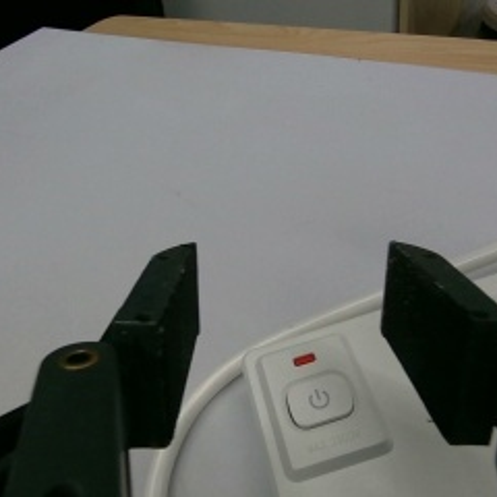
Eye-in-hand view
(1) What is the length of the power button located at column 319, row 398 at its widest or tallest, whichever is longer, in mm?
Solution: About 19 mm.
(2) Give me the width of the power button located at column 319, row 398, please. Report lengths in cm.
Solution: About 1.3 cm.
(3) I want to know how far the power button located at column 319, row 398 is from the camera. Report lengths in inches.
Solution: About 5.0 in.
